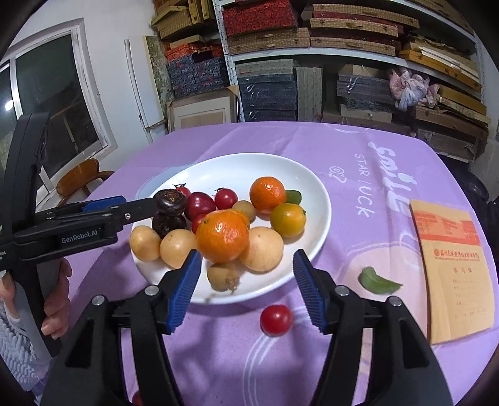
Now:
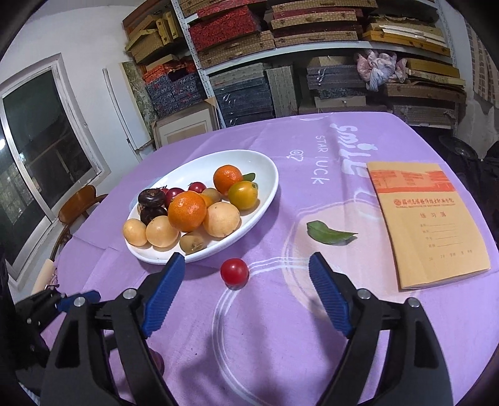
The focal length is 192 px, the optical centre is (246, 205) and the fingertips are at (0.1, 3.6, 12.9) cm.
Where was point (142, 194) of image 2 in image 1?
[158, 196]
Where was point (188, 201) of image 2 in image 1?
[228, 228]
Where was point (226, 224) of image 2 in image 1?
[270, 258]
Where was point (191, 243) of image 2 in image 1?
[225, 277]
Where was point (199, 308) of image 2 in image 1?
[228, 353]
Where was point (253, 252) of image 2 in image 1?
[296, 294]
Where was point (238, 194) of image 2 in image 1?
[285, 220]
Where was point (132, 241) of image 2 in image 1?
[140, 256]
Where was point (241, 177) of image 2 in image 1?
[284, 195]
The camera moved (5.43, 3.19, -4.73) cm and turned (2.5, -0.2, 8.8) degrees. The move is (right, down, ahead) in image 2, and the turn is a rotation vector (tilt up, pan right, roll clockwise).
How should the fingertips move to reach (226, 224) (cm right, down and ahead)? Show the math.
In image 1: (270, 258)
Lens distortion: small
With the camera's turn undone = (270, 258) rotated by (-2.5, 0.2, -8.8) degrees = (280, 263)
Disparity in x = 280 − 226 = 54 px
Pixels from centre = 280 − 246 = 34 px
Depth = (focal length × move right − pixels from centre × move ahead) / disparity = (192 × 5.43 − 34 × (-4.73)) / 54 = (1042.56 − (-160.82)) / 54 = 1203.38 / 54 = 22.3 cm
Right of the camera = (x − centre x) × depth / focal length = (226 − 246) × 22.3 / 192 = -2.3 cm
Down from the camera = (y − centre y) × depth / focal length = (224 − 205) × 22.3 / 192 = 2.2 cm
Offset = (right, down, depth) − fingertips = (-2.3, 2.2, 22.3) − (0.1, 3.6, 12.9) = (-2.4, -1.4, 9.4) cm
Would the fingertips close on that exact spot? no
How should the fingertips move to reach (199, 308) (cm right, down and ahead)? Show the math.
In image 1: (228, 353)
Lens distortion: too large to triangulate
Depth ≈ 17.4 cm
Right of the camera ≈ -4.9 cm
Down from the camera ≈ 10.6 cm
Offset = (right, down, depth) − fingertips = (-4.9, 10.6, 17.4) − (0.1, 3.6, 12.9) = (-5.0, 7.0, 4.5) cm
Would the fingertips close on that exact spot? no
